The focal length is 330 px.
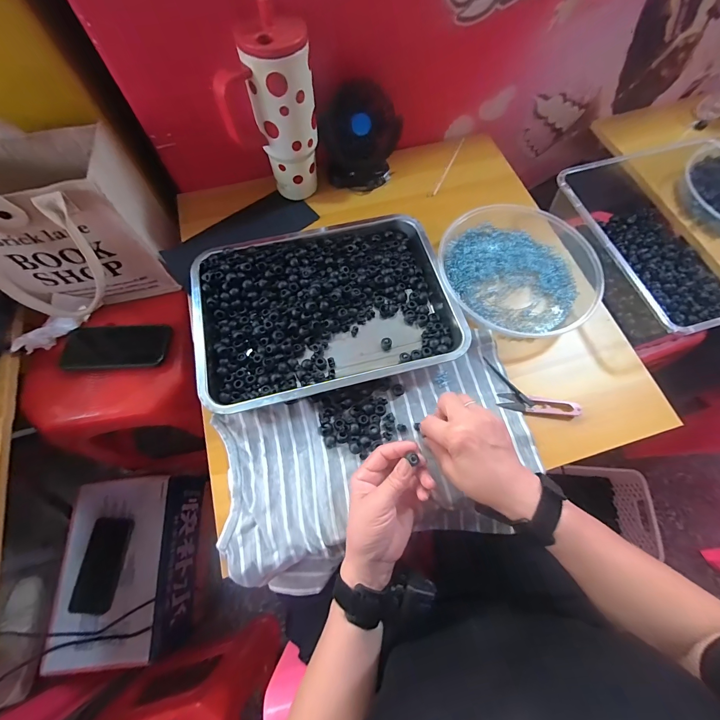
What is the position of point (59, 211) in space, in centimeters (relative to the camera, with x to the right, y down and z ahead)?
(-36.4, -18.0, 39.9)

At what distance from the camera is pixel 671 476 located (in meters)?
0.89

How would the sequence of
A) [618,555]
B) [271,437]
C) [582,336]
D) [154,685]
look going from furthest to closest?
[154,685], [582,336], [271,437], [618,555]

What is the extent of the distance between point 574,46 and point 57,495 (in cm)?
148.9

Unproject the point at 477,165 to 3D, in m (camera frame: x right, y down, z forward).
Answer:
(0.209, -0.347, 0.587)

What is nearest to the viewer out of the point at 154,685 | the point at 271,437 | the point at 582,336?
the point at 271,437

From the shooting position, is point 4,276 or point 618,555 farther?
point 4,276

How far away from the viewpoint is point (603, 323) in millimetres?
478

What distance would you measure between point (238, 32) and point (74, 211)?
0.29m

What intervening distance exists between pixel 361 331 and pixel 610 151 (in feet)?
2.33

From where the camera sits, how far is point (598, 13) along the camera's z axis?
0.52 metres

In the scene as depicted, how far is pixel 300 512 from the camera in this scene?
1.263 feet

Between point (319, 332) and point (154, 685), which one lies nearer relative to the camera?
point (319, 332)

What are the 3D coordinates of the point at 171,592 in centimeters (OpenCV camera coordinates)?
(-38.7, 47.8, 67.7)

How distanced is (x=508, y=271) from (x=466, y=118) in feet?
1.07

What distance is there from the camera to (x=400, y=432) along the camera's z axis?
1.370 ft

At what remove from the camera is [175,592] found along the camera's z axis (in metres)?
0.69

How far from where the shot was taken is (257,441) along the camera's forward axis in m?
0.42

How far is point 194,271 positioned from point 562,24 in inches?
26.91

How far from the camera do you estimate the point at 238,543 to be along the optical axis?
1.210 feet

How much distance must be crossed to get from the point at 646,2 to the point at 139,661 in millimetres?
1406

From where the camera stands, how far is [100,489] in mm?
690

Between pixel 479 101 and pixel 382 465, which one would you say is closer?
pixel 382 465
